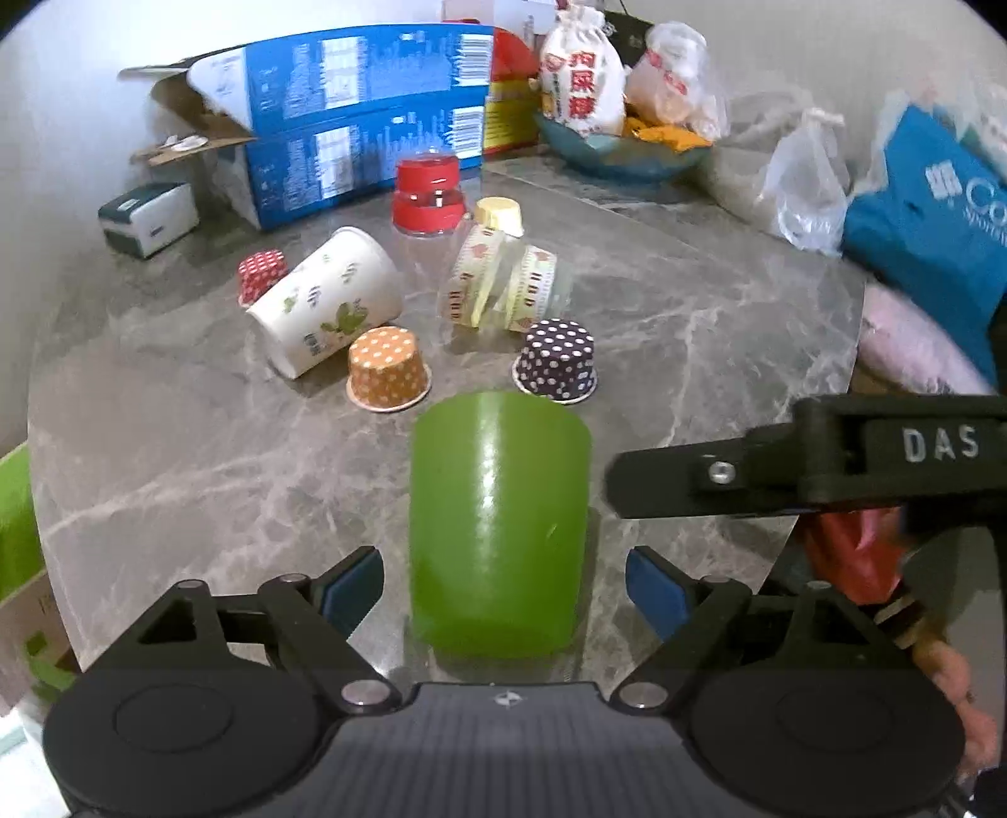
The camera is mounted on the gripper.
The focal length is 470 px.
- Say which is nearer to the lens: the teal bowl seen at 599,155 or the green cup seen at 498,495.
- The green cup, by the look of it.
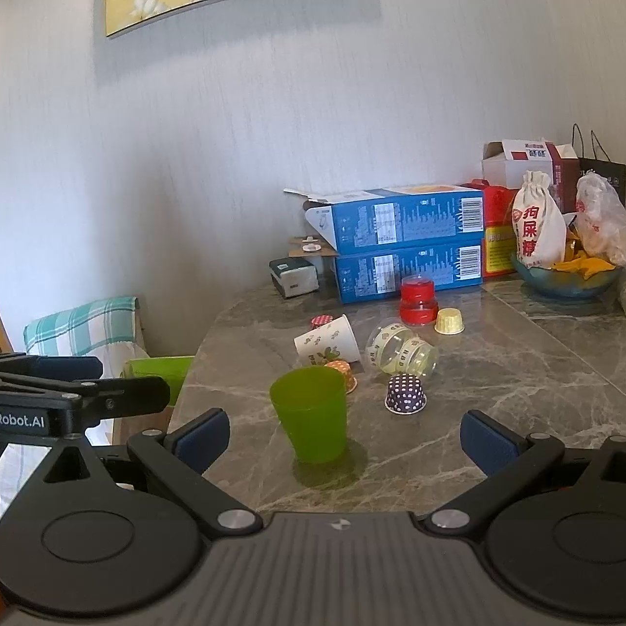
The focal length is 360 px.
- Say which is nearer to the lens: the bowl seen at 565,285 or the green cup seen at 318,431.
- The green cup, by the look of it.
